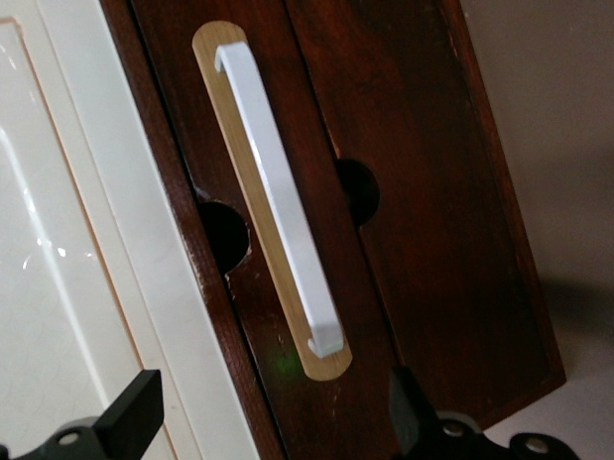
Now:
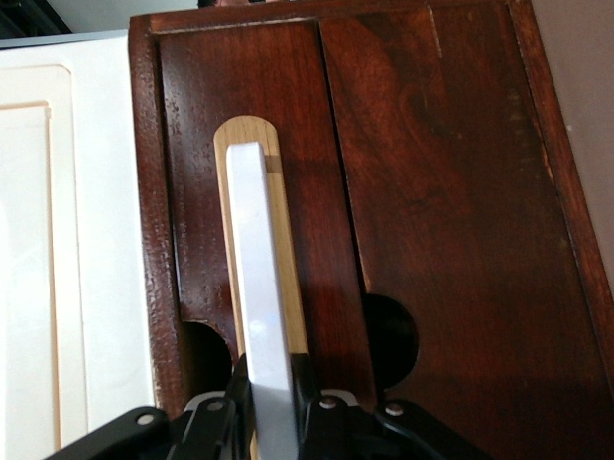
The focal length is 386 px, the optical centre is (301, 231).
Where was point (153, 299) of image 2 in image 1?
[170, 188]
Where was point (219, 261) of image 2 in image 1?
[220, 150]
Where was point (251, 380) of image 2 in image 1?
[274, 223]
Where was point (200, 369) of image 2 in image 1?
[221, 237]
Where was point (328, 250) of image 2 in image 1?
[304, 129]
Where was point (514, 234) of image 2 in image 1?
[434, 101]
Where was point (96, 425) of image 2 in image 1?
[147, 294]
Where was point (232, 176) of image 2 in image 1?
[228, 72]
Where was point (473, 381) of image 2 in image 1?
[417, 210]
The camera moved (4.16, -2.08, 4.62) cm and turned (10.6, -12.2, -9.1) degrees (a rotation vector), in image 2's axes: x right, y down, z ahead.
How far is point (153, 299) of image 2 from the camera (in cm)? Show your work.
Match in image 1: (170, 188)
Lens distortion: small
Without the rotation = (170, 188) rotated by (-10.6, 12.2, 9.1) degrees = (260, 247)
Parallax in x = 260 - 153 = 107 px
Pixels from centre = 260 - 301 = -41 px
Depth = (focal length * move right - pixels from centre * move ahead) / parallax = (386 * 4.16 - (-41) * 4.62) / 107 = (1605.76 - (-189.42)) / 107 = 1795.18 / 107 = 16.8 cm
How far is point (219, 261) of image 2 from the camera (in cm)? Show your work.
Match in image 1: (220, 150)
Lens distortion: small
Without the rotation = (220, 150) rotated by (-10.6, 12.2, 9.1) degrees = (312, 218)
Parallax in x = 312 - 219 = 93 px
Pixels from centre = 312 - 301 = 11 px
Depth = (focal length * move right - pixels from centre * move ahead) / parallax = (386 * 4.16 - 11 * 4.62) / 93 = (1605.76 - 50.82) / 93 = 1554.94 / 93 = 16.7 cm
